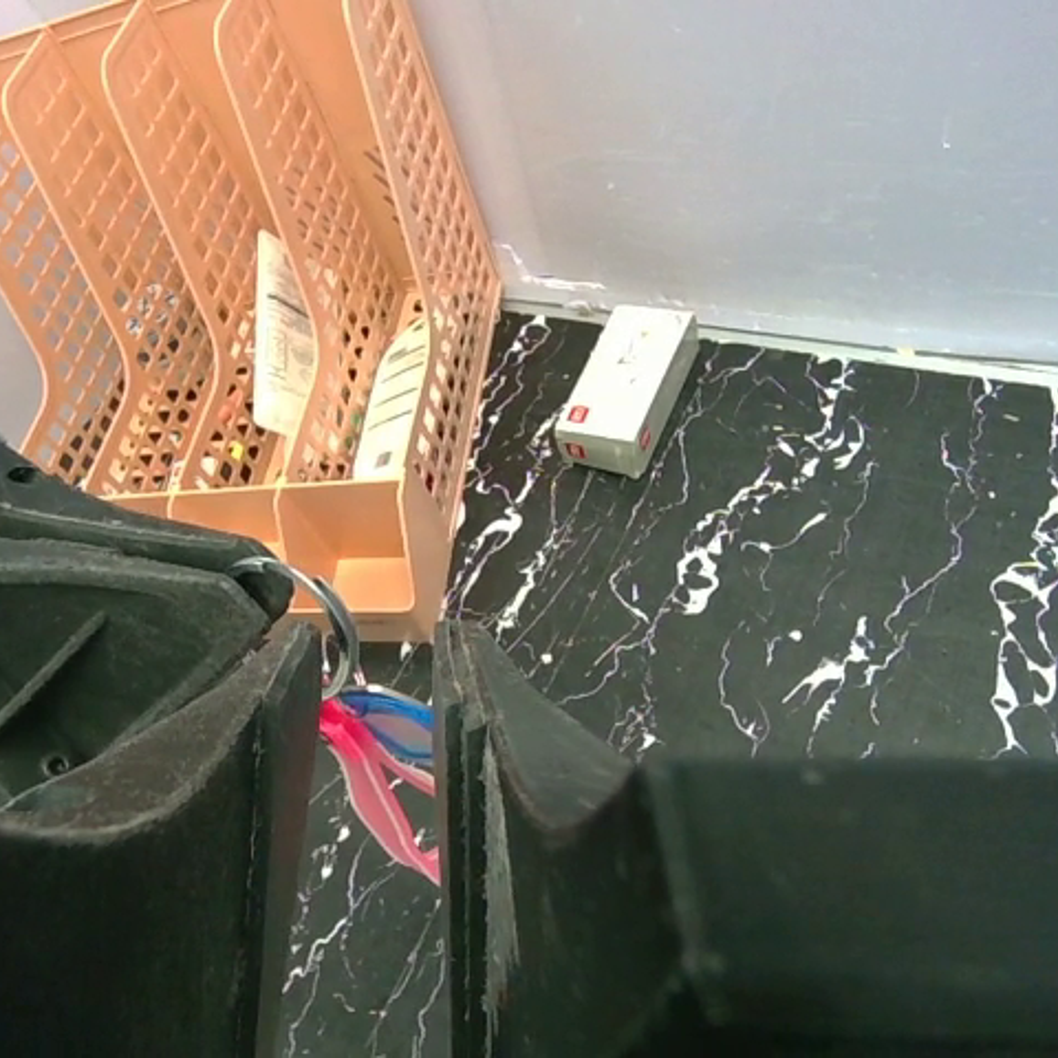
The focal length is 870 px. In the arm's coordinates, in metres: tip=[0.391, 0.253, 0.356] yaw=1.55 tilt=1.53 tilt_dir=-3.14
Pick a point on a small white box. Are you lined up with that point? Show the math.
Small white box: pixel (613, 417)
Spot straight below the gripper: (657, 975)
Error right in the image ≈ 0.032 m, after correcting for the viewing angle (in raw pixels, the point is left of the landing spot)
Error up in the image ≈ 0.307 m
Image right, in the arm's axes = (cos(yaw), sin(yaw)) = (cos(1.55), sin(1.55)) = (0.021, 1.000)
Image up, in the arm's axes = (-sin(yaw), cos(yaw)) = (-1.000, 0.021)
Move = error right · image right + error up · image up = 0.032 · (0.021, 1.000) + 0.307 · (-1.000, 0.021) = (-0.306, 0.038) m
Goal = tip + move = (0.391, 0.253) + (-0.306, 0.038) = (0.085, 0.291) m
Distance to move = √((-0.306)² + 0.038²) = 0.308 m
Lined up (within 0.02 m)? 0.308 ≥ 0.02, so no
